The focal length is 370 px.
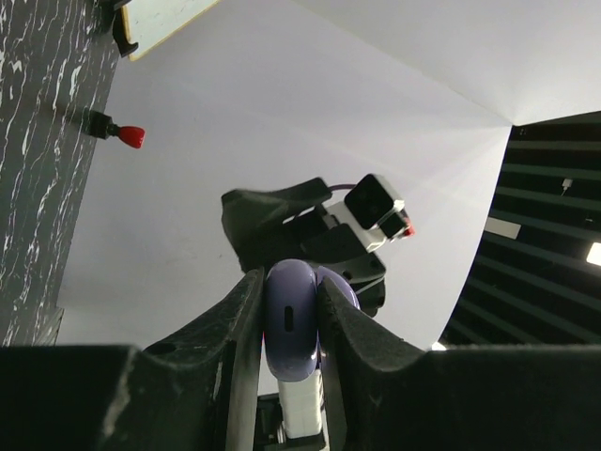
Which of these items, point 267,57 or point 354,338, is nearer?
point 354,338

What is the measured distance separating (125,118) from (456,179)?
2.596ft

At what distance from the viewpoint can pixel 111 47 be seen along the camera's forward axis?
0.56m

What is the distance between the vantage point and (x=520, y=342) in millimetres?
1958

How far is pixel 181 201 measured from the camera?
757 millimetres

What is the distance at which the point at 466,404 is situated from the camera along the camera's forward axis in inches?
1.20

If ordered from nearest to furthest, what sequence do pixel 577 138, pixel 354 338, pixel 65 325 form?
pixel 354 338
pixel 65 325
pixel 577 138

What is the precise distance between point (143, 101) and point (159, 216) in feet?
0.74

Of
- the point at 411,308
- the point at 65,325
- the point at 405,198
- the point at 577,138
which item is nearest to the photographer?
the point at 65,325

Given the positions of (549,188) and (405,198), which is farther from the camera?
(549,188)

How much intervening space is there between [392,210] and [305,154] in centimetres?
50.8

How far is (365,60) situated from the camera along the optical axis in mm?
820

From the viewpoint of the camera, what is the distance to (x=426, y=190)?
0.93 m

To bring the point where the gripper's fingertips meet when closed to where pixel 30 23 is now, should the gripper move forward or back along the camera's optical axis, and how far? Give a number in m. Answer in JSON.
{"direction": "forward", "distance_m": 0.128}

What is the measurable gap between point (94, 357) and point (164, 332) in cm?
84.9

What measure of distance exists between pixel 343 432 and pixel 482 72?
92.5 centimetres

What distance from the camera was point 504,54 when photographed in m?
0.72

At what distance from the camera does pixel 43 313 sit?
602 mm

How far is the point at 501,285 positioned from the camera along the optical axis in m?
2.15

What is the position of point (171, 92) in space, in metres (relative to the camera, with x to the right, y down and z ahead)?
(-0.237, -0.261, 0.709)

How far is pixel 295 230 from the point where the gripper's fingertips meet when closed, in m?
0.18

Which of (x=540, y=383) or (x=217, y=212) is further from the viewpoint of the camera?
(x=217, y=212)

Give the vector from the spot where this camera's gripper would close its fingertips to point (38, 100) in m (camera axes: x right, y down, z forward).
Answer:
(-0.231, -0.136, 0.183)

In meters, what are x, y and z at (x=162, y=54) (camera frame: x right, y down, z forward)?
(-0.247, -0.326, 0.690)

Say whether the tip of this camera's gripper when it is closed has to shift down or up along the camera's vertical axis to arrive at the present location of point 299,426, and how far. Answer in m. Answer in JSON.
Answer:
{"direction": "down", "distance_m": 0.271}

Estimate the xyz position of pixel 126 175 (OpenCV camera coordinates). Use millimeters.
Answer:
(-325, -102, 713)

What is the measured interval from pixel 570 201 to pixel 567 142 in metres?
0.37
